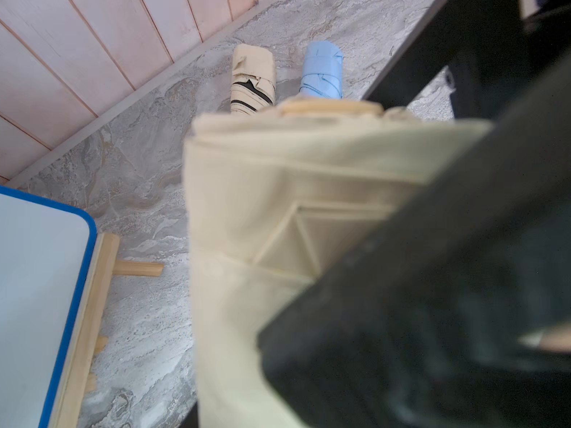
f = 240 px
Between the surface at (97, 296) and the sky-blue umbrella at (322, 72), the one that comes first in depth is the surface at (97, 296).
The distance between the lens and the surface at (289, 75) is 15.7 in.
The estimated depth of the surface at (364, 398) from the camera is 1.6 in.
The direct distance between the sky-blue umbrella at (322, 72) and the surface at (364, 398) works out to 14.9 in.
